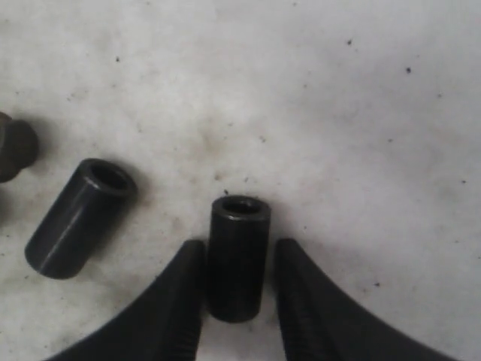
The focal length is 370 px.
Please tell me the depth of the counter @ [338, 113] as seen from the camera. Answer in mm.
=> 112 mm, roughly.
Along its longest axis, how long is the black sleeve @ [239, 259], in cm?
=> Best guess, 3.8 cm.
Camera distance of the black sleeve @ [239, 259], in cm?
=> Roughly 10.4 cm from the viewpoint.
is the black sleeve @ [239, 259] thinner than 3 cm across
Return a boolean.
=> True
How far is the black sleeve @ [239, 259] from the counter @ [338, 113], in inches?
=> 2.1 in
